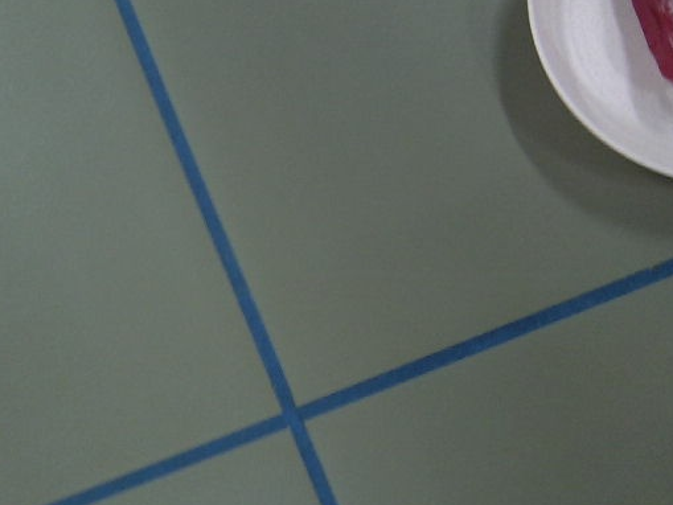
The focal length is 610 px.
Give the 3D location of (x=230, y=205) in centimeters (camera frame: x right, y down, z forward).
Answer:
(-6.8, -3.0, 39.4)

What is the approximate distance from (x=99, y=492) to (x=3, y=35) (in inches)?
12.41

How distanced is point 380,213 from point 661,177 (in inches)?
6.68

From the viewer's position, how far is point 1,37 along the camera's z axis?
422 millimetres

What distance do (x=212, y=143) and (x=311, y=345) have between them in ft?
0.478

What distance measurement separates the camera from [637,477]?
0.356m

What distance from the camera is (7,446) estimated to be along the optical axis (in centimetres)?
39.4

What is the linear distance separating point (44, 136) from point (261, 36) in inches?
6.34

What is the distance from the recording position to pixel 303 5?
15.91 inches

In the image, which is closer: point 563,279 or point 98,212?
point 563,279

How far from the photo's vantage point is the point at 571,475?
0.359 m

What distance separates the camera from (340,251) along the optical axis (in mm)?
384

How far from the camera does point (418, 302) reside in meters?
0.376

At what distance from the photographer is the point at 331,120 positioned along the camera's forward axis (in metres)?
0.394

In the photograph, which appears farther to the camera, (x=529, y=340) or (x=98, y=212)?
(x=98, y=212)

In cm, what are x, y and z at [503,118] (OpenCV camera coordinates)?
(10.4, -8.4, 38.5)

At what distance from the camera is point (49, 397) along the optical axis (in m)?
0.394

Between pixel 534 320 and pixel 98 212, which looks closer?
pixel 534 320

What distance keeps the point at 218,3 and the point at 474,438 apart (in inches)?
12.69

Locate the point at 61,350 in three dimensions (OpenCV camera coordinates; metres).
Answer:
(-0.178, 0.064, 0.396)

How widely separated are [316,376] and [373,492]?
77 millimetres
